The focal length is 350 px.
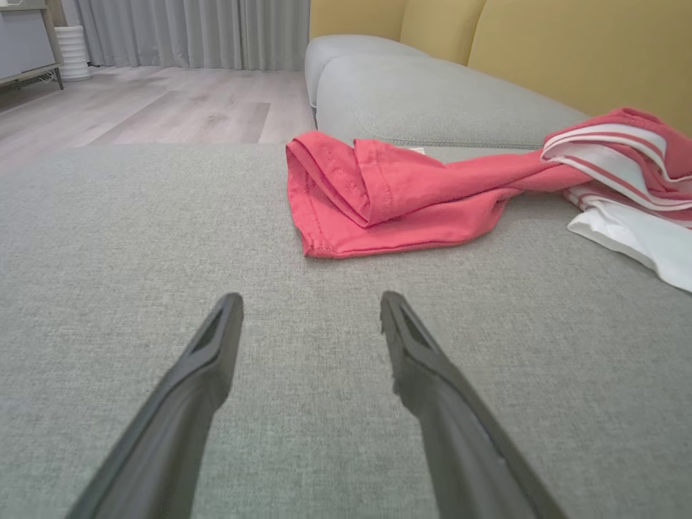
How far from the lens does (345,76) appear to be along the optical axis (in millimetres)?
1048

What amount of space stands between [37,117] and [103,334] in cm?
223.9

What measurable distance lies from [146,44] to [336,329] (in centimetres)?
383.4

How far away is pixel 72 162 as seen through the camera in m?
0.334

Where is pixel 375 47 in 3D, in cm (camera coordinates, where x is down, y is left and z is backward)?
(-96.9, -13.1, -166.3)

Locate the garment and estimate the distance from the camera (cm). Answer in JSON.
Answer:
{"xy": [397, 194], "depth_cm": 23.9}

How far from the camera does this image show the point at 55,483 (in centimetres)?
10.9

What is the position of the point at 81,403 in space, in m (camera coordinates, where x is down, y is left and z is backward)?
(0.060, 0.110, -0.132)

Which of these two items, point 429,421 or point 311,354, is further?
point 311,354

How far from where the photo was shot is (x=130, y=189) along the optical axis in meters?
0.281

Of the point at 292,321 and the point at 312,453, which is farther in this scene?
the point at 292,321

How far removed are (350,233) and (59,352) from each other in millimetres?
172

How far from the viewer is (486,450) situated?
0.063m

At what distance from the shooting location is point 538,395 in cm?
16.0

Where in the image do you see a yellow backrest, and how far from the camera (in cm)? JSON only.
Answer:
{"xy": [605, 65], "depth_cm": 84.2}

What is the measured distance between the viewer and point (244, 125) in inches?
69.31

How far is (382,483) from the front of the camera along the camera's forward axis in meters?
0.127

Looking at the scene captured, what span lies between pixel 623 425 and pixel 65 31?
334.4cm
